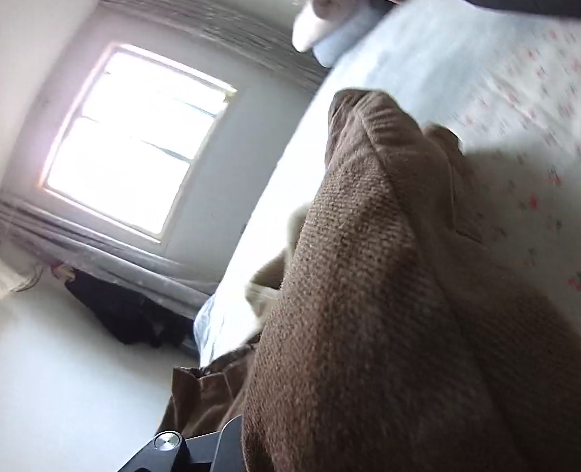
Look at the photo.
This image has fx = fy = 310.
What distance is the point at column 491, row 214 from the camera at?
~0.7 feet

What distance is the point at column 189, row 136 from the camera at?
~7.6 feet

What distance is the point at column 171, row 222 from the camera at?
~7.3 feet

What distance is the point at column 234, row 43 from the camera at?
~6.7 feet

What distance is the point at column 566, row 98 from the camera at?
~0.5 feet

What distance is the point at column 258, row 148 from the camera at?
~7.6 feet

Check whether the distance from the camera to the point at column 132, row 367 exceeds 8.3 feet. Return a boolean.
false

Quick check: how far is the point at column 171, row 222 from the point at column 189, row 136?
~2.2 feet

